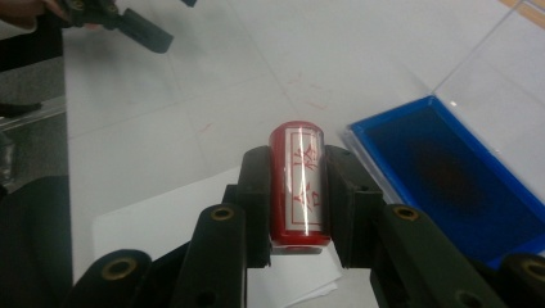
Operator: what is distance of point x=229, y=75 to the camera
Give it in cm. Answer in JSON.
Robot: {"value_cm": 28.3}
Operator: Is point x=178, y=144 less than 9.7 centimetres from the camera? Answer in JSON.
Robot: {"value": false}
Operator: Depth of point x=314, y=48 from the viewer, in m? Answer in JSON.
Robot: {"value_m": 0.301}
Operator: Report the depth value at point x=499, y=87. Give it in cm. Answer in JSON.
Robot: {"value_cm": 26.3}
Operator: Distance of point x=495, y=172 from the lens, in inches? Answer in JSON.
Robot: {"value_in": 7.9}
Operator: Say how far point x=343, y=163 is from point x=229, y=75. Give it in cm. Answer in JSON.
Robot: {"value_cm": 22.2}
